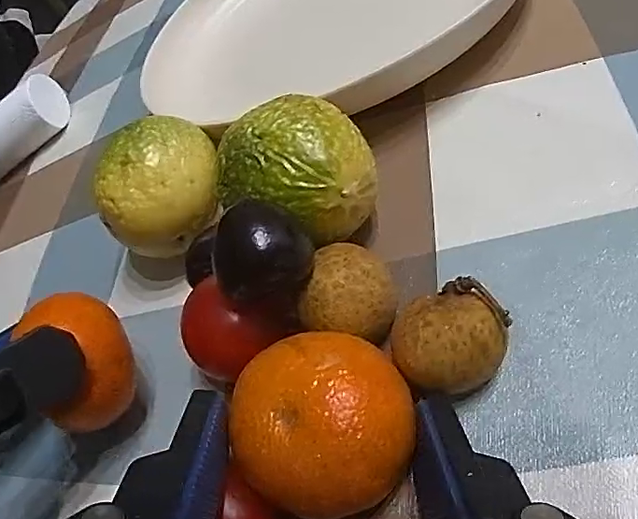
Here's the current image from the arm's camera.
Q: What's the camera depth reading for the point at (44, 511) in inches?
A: 6.9 inches
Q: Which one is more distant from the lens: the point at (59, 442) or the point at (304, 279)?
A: the point at (59, 442)
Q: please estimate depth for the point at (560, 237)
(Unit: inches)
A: 5.9 inches
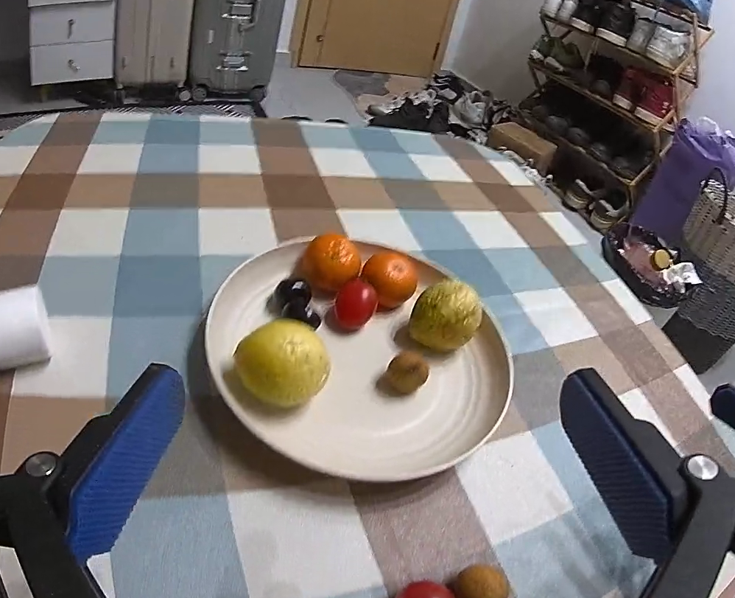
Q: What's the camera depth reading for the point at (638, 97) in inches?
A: 55.3 inches
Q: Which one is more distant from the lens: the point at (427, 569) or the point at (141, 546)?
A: the point at (427, 569)
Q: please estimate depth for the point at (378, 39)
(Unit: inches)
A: 96.0 inches
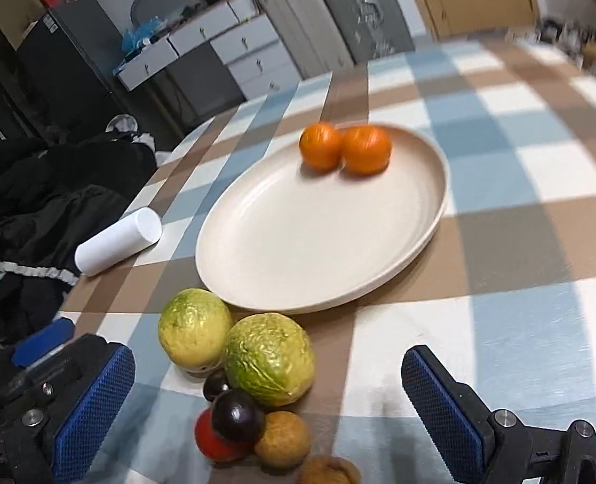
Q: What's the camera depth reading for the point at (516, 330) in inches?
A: 5.5 inches
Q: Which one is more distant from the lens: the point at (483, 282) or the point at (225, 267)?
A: the point at (225, 267)
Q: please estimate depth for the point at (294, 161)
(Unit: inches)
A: 12.6 inches
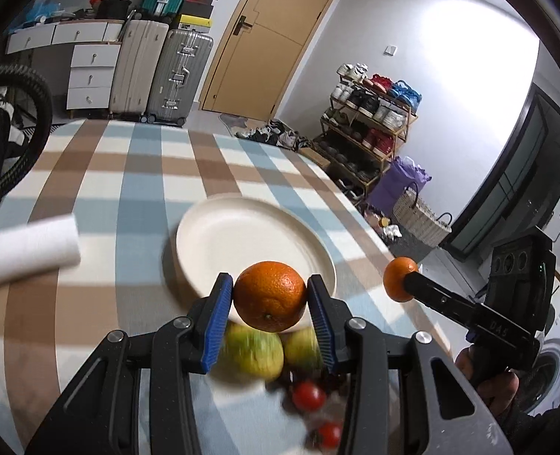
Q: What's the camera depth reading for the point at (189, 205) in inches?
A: 13.3 inches
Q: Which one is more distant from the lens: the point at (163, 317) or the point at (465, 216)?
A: the point at (465, 216)
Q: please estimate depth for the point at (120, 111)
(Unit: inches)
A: 52.0 inches
